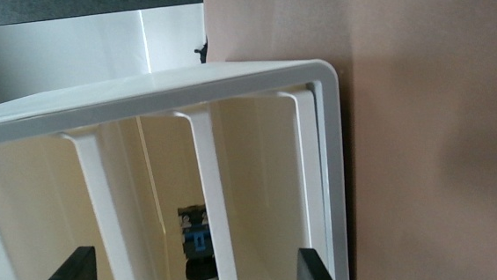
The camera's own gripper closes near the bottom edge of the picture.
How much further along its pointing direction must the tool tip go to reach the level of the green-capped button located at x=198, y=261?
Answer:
about 0.126 m
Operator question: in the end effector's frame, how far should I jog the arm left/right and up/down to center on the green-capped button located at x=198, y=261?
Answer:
0.007 m to the left and 0.056 m down
